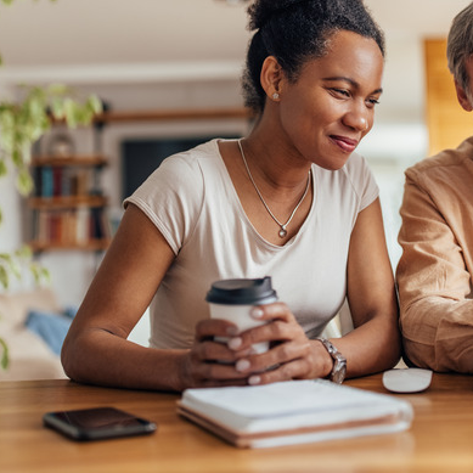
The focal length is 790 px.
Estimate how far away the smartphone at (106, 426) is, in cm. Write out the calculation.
Opposite edges: (49, 428), (146, 419)
True span across the line of sight ≈ 10.7 cm
Apparent span = √((146 − 49)² + (428 − 419)²) = 97 px
Distance from the camera = focal length × true span / apparent span = 790 × 10.7 / 97 = 87.1 cm
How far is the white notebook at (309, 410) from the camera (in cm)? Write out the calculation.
Opposite edges: (190, 420), (408, 403)
True span across the line of sight ≈ 22.6 cm
Apparent span = √((408 − 190)² + (420 − 403)²) = 219 px
Distance from the camera = focal length × true span / apparent span = 790 × 22.6 / 219 = 81.5 cm
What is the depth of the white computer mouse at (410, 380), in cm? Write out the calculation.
Opposite edges: (382, 380), (432, 380)
True span across the line of sight ≈ 6.8 cm
Apparent span = 432 − 382 = 50 px
Distance from the camera = focal length × true span / apparent span = 790 × 6.8 / 50 = 107.4 cm
